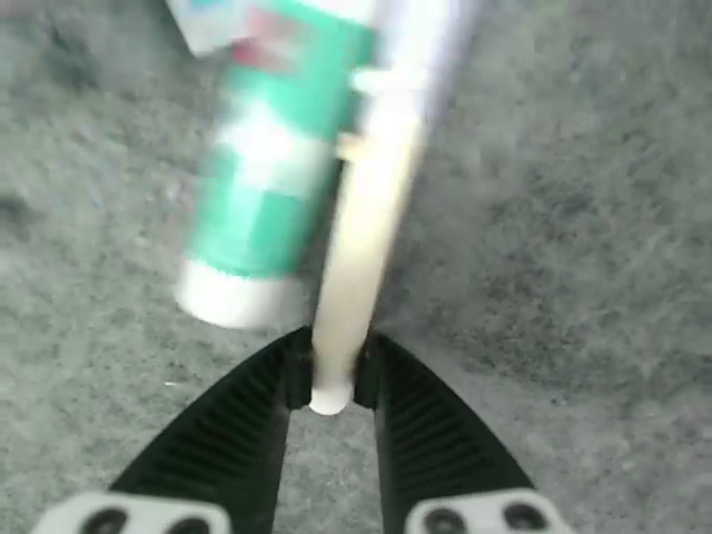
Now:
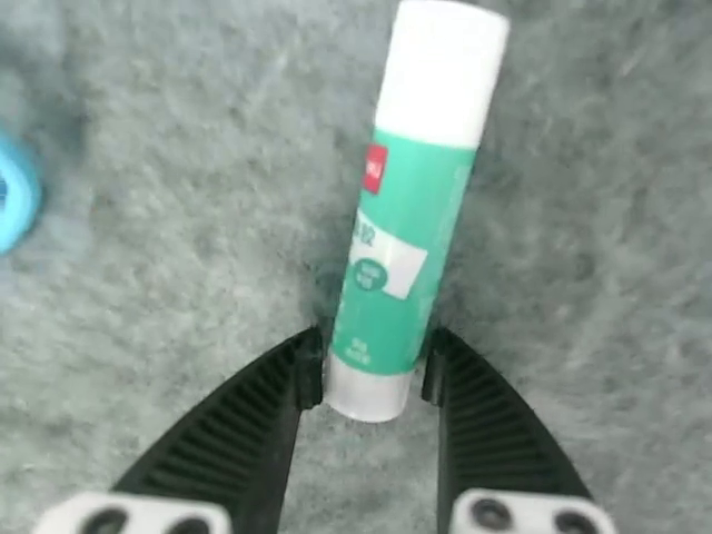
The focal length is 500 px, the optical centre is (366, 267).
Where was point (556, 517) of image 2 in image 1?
on the gripper
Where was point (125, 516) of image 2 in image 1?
on the gripper
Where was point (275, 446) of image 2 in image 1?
on the gripper
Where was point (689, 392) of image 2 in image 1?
out of view
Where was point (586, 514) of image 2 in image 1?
on the gripper
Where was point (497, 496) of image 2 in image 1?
on the gripper
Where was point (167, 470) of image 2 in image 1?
on the gripper
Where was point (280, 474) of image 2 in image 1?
on the gripper
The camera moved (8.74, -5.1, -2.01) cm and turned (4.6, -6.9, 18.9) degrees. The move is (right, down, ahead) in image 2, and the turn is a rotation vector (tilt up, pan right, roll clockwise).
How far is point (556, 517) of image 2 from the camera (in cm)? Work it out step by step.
In image 1: it moves with the camera, so can't triangulate
Depth by eye ≈ 7.3 cm
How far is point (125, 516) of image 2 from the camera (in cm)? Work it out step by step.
In image 1: it moves with the camera, so can't triangulate
Depth by eye ≈ 7.0 cm
